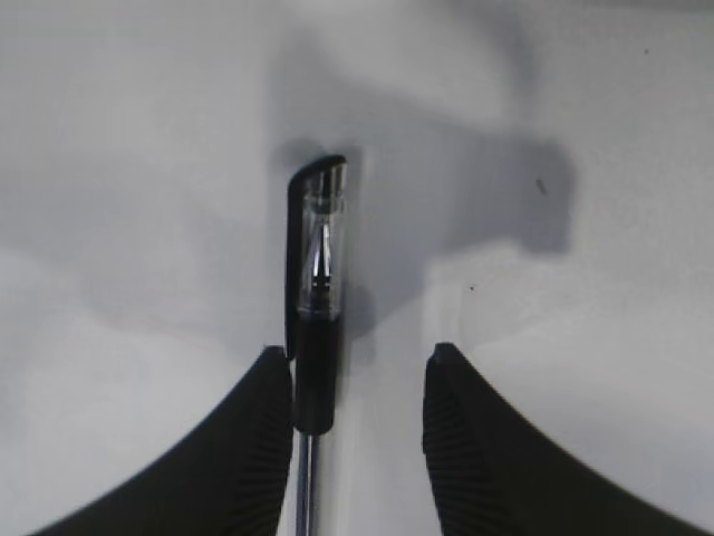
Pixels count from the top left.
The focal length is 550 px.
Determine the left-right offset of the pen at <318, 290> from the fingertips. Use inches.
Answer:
left: 0.3
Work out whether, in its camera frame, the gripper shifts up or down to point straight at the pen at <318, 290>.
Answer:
up
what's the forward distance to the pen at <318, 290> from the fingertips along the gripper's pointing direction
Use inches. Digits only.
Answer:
0.4
